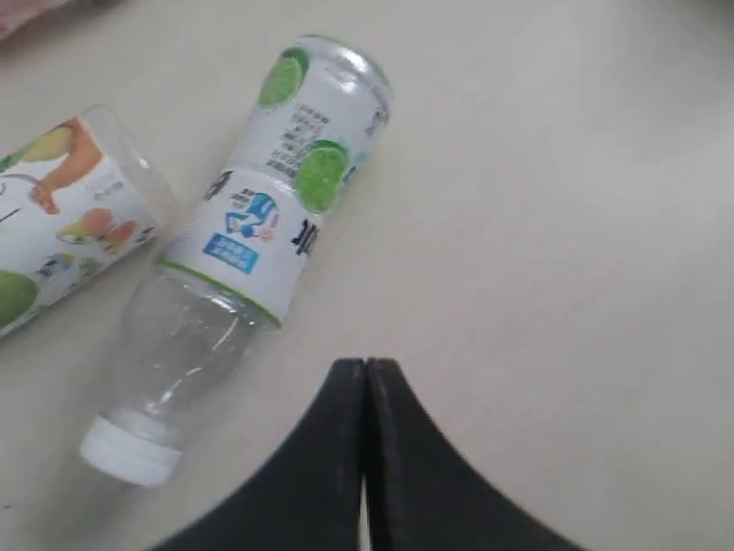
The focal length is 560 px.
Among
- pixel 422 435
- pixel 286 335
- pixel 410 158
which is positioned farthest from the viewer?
pixel 410 158

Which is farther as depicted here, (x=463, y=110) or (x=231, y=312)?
(x=463, y=110)

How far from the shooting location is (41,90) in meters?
0.351

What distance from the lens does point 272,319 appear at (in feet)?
0.851

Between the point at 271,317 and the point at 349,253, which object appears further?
the point at 349,253

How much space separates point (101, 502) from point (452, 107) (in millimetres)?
295

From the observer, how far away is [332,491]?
70 mm

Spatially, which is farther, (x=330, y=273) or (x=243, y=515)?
(x=330, y=273)

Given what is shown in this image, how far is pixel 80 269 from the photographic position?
0.280m

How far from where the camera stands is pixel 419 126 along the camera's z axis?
1.165 feet

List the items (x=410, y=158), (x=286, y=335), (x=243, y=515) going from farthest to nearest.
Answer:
(x=410, y=158)
(x=286, y=335)
(x=243, y=515)

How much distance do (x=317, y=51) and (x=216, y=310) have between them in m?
0.137

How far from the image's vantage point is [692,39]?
0.383 m

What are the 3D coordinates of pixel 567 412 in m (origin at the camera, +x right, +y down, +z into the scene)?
(0.109, 0.088, 0.307)

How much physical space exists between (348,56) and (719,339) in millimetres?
261

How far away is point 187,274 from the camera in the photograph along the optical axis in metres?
0.249

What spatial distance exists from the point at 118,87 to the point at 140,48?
0.030 meters

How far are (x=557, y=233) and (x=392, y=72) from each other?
145 mm

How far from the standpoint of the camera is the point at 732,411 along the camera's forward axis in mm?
313

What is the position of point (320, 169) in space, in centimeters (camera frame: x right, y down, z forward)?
(-2.2, -3.9, 27.6)

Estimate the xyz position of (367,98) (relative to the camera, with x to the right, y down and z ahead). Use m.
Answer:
(0.001, -0.077, 0.286)

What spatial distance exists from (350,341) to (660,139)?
0.235 m

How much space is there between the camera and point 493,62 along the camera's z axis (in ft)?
1.216
